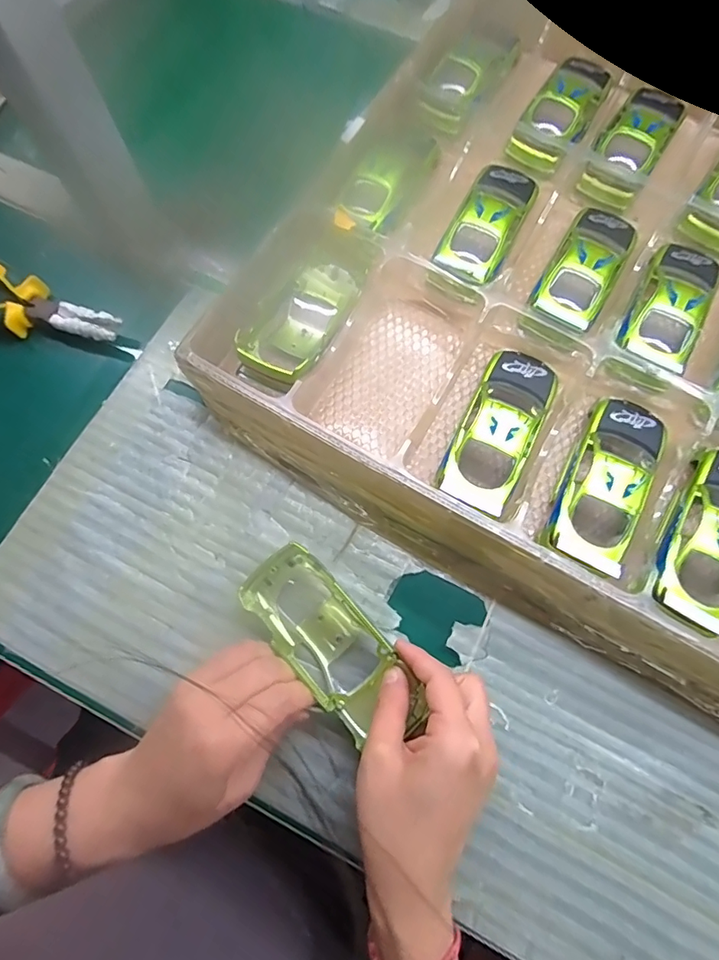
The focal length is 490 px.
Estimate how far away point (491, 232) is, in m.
0.372
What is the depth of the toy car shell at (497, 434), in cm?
33.6
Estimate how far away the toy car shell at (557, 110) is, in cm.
42.0
